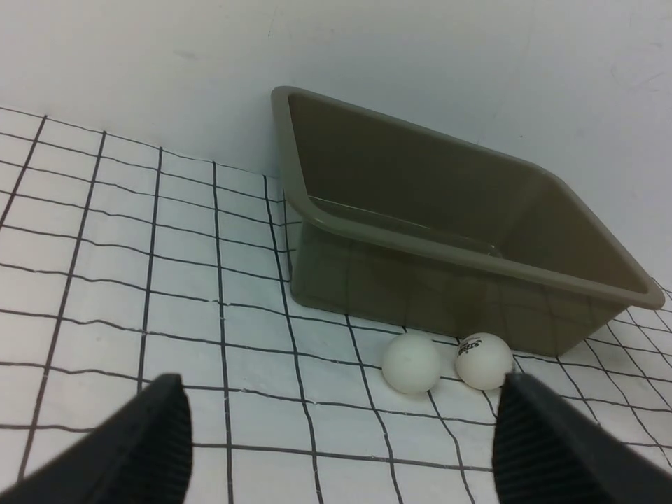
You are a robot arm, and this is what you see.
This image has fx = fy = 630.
The camera sees the spot at pixel x=468, y=348 at a depth of 454 millimeters.
The range offset of the spot at pixel x=577, y=59 beyond the spot at pixel x=61, y=239 is 181 millimeters.
The additional distance from the camera to the spot at pixel x=425, y=294, beyond the spot at pixel x=212, y=348, is 68 millimeters.
The z-distance from the camera to the spot at pixel x=316, y=254 is 424 millimeters.
In camera coordinates, the spot at pixel x=527, y=143 has a depth of 656 millimeters.
